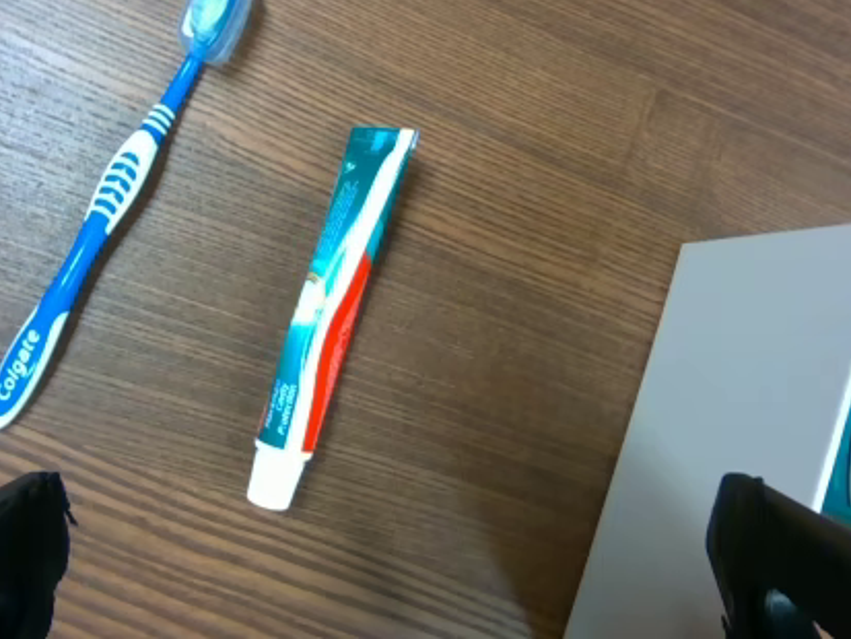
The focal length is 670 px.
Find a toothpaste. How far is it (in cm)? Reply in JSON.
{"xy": [380, 147], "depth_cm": 24.6}
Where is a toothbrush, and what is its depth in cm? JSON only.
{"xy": [215, 17], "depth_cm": 23.3}
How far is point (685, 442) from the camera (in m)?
0.236
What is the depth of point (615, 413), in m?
0.275
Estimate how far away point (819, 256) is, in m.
0.204
